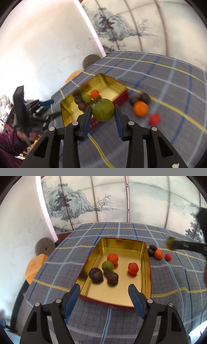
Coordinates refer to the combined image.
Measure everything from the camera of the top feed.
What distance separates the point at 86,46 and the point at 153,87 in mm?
1717

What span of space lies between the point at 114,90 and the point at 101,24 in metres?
1.465

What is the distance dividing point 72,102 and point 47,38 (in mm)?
1556

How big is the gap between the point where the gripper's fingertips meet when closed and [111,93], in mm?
179

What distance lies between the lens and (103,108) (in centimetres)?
10.3

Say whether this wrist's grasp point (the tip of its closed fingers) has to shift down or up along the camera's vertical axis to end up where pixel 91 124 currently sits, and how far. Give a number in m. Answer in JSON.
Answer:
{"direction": "down", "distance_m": 0.068}

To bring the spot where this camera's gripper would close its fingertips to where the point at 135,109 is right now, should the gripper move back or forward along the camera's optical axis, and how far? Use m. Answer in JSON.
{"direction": "forward", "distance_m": 0.061}

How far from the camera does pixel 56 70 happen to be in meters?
1.416

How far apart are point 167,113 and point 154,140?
178mm

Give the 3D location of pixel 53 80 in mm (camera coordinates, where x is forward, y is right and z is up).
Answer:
(1459, -1067, 163)

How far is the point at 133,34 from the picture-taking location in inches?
34.49

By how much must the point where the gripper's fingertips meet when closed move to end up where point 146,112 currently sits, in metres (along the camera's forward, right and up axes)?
(0.045, 0.110, -0.027)

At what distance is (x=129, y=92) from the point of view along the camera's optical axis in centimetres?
27.4

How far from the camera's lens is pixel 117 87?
29.3 cm

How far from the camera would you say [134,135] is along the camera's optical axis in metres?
0.054

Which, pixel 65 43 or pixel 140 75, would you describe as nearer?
pixel 140 75

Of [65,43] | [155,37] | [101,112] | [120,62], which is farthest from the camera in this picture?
[65,43]

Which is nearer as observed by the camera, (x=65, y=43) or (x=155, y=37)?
(x=155, y=37)

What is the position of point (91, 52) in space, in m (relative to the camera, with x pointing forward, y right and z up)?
(1.695, -0.280, 0.811)

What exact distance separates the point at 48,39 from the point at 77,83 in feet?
4.641

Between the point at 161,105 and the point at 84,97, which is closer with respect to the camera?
the point at 161,105

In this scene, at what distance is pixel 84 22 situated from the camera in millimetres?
1268

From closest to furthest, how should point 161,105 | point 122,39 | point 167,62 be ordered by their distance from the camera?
point 161,105 → point 167,62 → point 122,39

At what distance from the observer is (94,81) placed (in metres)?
0.365

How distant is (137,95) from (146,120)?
97mm

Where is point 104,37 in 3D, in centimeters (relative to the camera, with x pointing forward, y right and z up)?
(139.4, 2.3, 103.0)

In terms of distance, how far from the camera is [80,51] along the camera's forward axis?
60.99 inches
